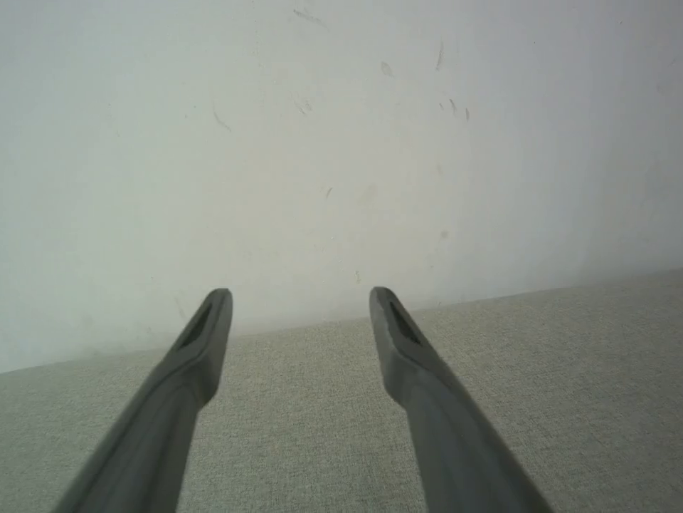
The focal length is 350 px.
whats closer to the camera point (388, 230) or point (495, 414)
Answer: point (495, 414)
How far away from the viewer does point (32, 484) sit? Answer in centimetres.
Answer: 22
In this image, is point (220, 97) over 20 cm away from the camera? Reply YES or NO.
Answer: YES
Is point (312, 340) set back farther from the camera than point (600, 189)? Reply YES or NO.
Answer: NO
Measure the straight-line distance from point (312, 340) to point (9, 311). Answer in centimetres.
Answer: 44
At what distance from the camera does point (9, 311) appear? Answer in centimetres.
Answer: 44
